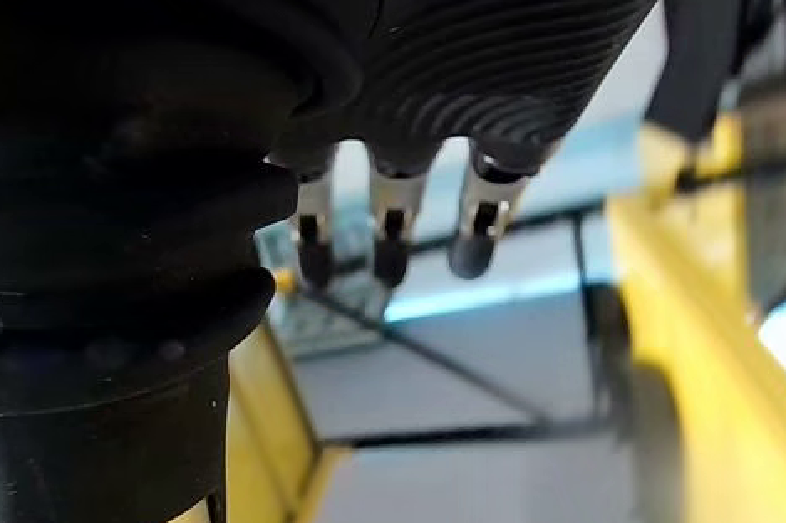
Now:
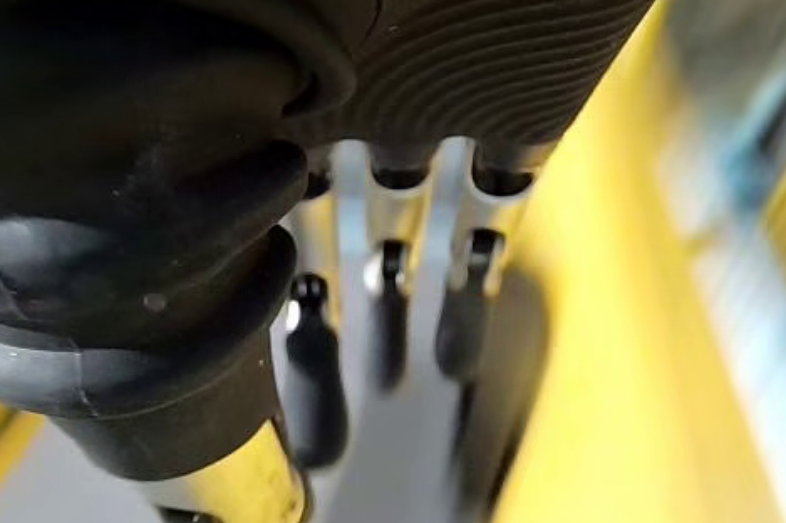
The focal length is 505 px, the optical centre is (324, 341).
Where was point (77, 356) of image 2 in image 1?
moved
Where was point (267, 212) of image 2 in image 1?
on the gripper
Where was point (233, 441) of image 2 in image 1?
on the gripper
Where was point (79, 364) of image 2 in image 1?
moved
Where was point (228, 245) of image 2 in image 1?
on the gripper
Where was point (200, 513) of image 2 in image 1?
on the gripper
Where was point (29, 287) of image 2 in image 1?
on the gripper
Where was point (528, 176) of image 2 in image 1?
on the gripper
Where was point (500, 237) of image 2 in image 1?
on the gripper
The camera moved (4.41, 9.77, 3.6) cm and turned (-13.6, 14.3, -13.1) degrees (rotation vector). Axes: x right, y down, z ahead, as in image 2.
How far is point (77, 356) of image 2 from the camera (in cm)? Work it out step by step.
In image 1: it moved, so can't triangulate
Depth by eye ≈ 7.0 cm
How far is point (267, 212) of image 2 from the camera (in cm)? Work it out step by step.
In image 1: it moves with the camera, so can't triangulate
Depth by eye ≈ 7.0 cm
